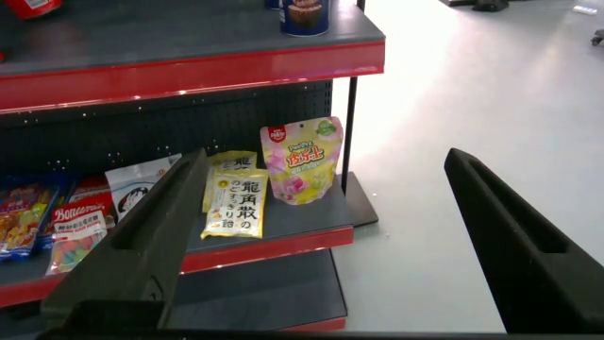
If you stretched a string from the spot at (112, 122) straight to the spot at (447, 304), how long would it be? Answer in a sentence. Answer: A string stretched from the spot at (112, 122) to the spot at (447, 304) would measure 49.5 in.
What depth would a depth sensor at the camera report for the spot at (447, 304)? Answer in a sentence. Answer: Looking through the camera, the spot at (447, 304) is about 46.4 in away.
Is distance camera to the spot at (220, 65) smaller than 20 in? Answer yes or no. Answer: yes
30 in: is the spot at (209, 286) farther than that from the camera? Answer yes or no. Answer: yes
